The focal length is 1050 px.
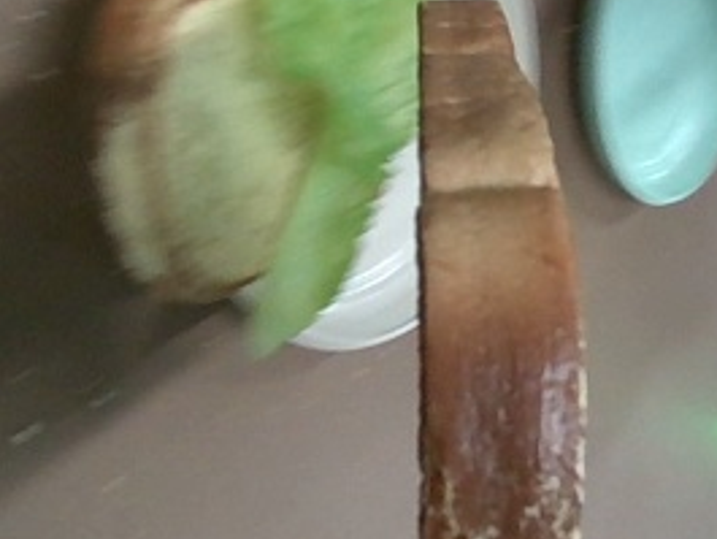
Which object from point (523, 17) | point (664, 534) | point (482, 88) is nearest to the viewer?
point (482, 88)

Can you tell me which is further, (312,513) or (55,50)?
(312,513)

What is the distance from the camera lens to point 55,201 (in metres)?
0.360

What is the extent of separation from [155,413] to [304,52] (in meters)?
0.146

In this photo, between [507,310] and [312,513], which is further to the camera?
[312,513]

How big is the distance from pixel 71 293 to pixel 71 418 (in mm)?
43

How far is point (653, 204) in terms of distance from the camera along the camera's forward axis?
626 millimetres

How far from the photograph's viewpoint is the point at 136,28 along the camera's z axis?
0.300 metres

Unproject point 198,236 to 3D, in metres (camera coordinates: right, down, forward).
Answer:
(-0.047, -0.010, 0.333)

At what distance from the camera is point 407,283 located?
0.472 metres

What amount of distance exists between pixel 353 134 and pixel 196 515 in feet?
0.548

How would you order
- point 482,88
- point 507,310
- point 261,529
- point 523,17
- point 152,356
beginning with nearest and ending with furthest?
1. point 507,310
2. point 482,88
3. point 152,356
4. point 261,529
5. point 523,17

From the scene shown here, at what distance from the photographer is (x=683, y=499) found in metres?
0.815

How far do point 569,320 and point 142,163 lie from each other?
21.1 cm

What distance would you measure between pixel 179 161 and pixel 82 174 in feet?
0.203

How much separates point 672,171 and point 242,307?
341 mm

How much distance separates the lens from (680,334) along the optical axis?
0.752m

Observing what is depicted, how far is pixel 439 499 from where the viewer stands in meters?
0.117

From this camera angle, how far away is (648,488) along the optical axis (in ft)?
2.473

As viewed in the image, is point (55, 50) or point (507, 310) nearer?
point (507, 310)

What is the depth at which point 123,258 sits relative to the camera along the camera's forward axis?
38.3 cm

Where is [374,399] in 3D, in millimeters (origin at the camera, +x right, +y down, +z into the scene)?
(9, 61, 500)

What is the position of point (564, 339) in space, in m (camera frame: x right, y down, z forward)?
(0.023, 0.008, 0.116)
